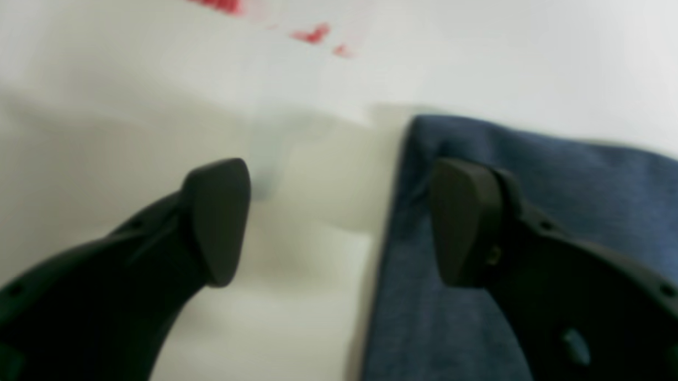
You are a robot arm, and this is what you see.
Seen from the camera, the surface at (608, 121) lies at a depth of 129 mm.
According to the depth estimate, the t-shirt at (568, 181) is 126 mm from the camera.
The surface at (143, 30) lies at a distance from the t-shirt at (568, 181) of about 192 mm.
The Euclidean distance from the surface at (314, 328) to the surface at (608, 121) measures 158 mm.
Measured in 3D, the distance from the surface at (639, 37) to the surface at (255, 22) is 170 mm.
